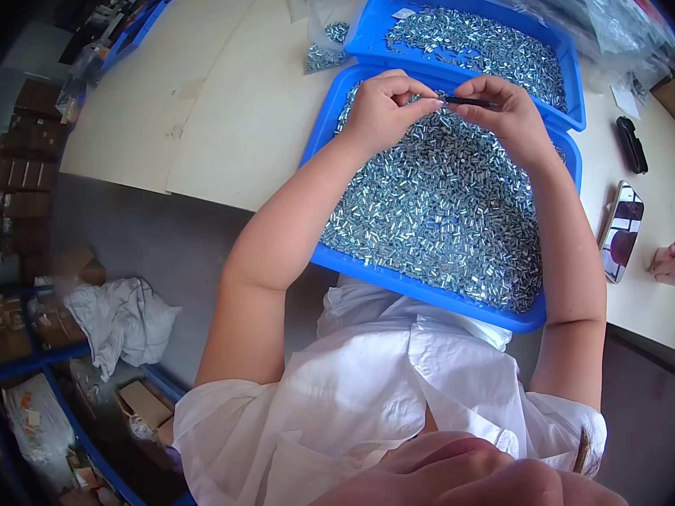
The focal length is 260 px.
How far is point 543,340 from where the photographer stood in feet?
0.790

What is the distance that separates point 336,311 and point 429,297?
24.5 centimetres

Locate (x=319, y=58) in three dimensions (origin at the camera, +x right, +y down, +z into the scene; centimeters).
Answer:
(-3.3, -32.4, 34.3)

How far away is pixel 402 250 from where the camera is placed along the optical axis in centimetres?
32.7

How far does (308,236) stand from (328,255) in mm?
63

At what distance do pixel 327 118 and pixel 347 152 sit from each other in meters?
0.109

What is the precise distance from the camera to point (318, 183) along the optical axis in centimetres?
27.0

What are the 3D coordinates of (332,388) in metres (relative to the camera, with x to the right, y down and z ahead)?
(-0.005, 0.114, 0.200)

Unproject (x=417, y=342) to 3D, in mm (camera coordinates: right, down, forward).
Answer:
(87, 97, 264)

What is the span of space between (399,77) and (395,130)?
60 mm

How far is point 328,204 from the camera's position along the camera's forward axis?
0.939 ft

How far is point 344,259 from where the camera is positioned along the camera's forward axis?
344mm

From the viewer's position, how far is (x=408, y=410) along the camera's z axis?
0.601ft

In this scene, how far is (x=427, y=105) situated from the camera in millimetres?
230

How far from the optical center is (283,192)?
0.283 meters

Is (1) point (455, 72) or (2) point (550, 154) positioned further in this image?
(1) point (455, 72)

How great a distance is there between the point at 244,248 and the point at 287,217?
0.060m

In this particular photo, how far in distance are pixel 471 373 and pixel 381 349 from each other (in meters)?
0.098

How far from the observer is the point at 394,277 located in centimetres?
32.5
